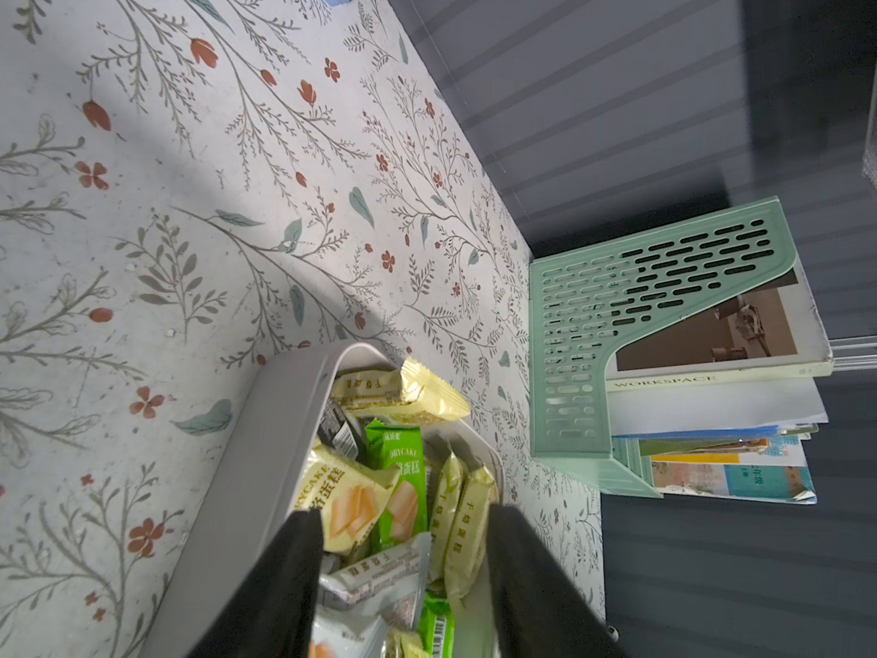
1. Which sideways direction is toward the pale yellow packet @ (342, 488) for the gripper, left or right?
left
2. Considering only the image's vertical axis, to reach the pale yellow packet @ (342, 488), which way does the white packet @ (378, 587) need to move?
up
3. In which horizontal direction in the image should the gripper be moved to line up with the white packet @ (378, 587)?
left
